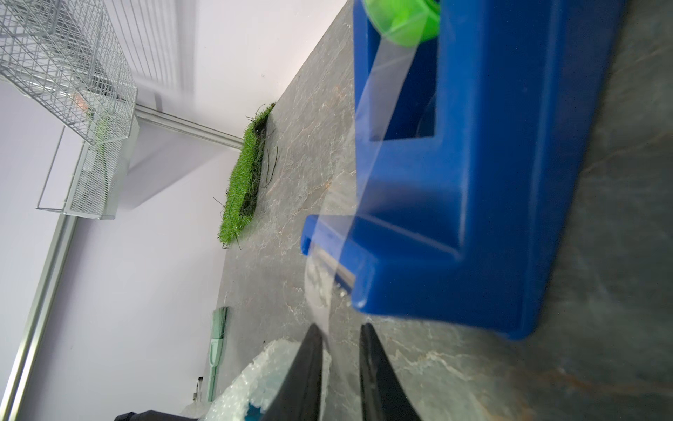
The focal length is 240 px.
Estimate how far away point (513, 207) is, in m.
0.058
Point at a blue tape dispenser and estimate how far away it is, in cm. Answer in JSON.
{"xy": [474, 181], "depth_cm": 5.2}
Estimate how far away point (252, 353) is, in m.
0.342
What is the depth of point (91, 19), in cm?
38.1
